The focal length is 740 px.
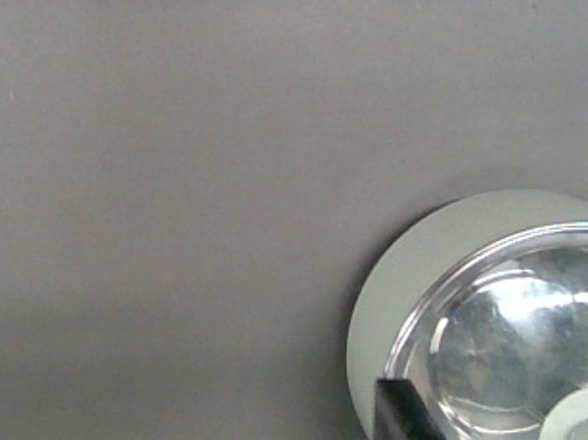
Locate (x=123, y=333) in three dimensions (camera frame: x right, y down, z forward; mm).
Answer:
(-136, 91, 589)

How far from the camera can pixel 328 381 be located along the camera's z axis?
24.04 inches

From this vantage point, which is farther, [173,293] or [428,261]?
[173,293]

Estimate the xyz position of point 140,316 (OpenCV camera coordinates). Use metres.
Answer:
(-0.122, 0.077, 0.588)

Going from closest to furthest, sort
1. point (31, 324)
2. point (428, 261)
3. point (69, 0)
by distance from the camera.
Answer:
point (428, 261) → point (69, 0) → point (31, 324)

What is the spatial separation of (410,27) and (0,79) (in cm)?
31.9

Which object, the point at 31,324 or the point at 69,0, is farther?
the point at 31,324

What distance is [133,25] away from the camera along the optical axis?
21.60 inches

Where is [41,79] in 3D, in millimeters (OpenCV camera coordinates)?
(-196, -109, 549)

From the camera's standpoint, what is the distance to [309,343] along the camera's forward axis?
0.604 metres

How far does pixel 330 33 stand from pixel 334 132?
0.076 meters

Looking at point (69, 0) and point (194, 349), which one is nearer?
point (69, 0)

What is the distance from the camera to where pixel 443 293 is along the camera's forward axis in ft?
1.548

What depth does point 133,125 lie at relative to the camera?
562 mm

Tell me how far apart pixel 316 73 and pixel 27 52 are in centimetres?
22.4

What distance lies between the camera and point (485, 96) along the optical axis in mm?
583

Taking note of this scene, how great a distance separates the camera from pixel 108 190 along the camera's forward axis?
1.865 feet

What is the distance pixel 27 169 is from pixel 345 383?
303 millimetres

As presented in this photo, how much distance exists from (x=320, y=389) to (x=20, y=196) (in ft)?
0.928

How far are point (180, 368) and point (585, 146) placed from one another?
0.357 meters

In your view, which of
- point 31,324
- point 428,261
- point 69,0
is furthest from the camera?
point 31,324

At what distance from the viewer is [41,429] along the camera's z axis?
1.957 ft

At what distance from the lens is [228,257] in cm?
58.6
